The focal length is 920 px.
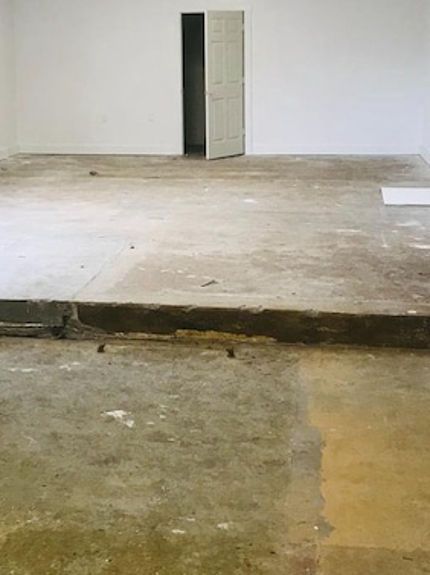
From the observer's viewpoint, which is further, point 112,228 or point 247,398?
point 112,228

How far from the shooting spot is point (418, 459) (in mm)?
3510

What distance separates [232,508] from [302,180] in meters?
6.71

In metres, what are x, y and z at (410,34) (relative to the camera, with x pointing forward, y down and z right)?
(11.32, -3.16, 2.44)

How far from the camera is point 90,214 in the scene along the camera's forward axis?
297 inches

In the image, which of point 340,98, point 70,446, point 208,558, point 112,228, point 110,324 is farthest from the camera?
point 340,98

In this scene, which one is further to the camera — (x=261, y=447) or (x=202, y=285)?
(x=202, y=285)

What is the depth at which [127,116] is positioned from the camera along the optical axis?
12.0 m

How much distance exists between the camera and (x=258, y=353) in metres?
4.69

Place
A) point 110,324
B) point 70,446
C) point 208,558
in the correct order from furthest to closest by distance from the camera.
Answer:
point 110,324
point 70,446
point 208,558

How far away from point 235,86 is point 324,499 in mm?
8961

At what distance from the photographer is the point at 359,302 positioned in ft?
16.1

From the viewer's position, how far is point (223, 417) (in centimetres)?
390

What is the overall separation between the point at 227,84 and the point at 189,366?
24.4 ft

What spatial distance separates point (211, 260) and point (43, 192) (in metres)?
3.39

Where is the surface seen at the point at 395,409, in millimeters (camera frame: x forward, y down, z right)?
(3986, 502, 754)

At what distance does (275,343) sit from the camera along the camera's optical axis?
15.7 feet

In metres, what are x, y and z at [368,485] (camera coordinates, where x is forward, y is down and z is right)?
(3.31, 0.68, 0.53)

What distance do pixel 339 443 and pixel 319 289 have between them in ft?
5.34

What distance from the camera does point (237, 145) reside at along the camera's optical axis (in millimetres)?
11760

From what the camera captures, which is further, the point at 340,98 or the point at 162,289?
the point at 340,98

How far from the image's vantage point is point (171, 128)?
11956 mm

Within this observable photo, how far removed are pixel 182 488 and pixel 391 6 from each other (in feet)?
30.6
